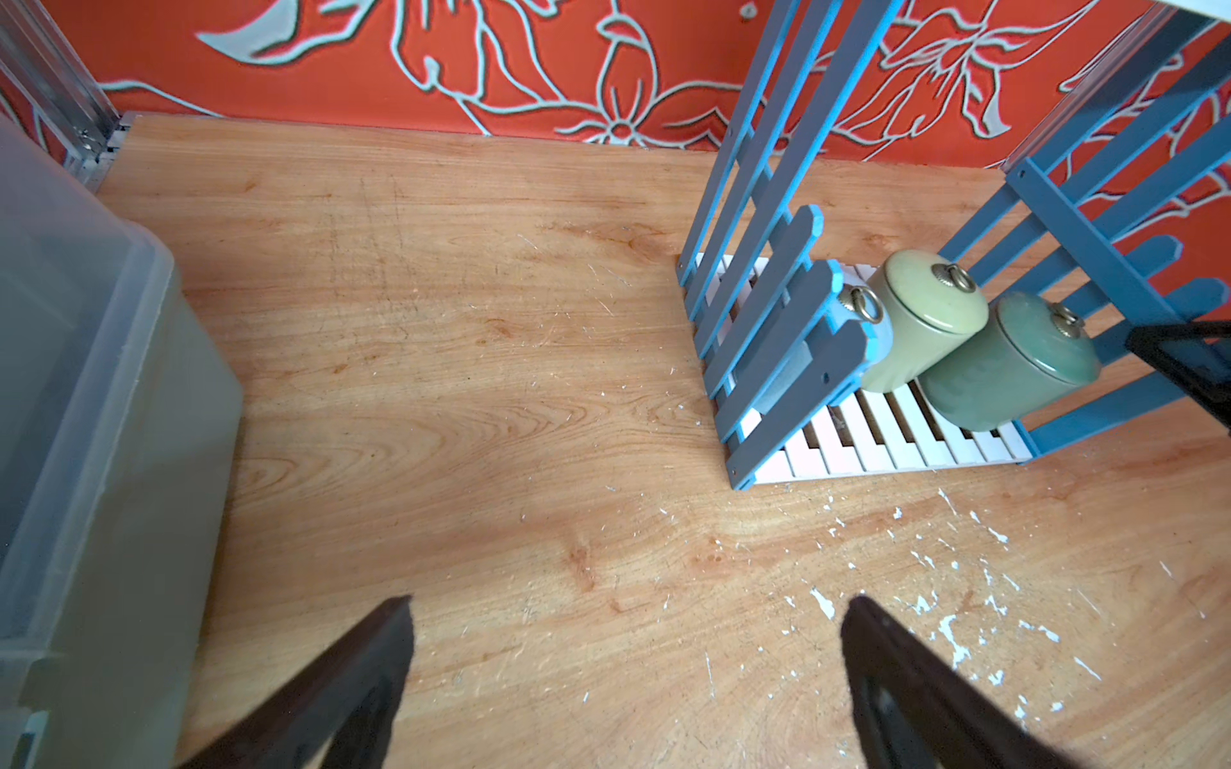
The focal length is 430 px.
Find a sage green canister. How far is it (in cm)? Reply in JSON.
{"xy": [1032, 359], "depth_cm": 30.3}
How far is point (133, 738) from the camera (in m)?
0.166
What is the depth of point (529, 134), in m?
0.500
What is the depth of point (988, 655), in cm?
29.4
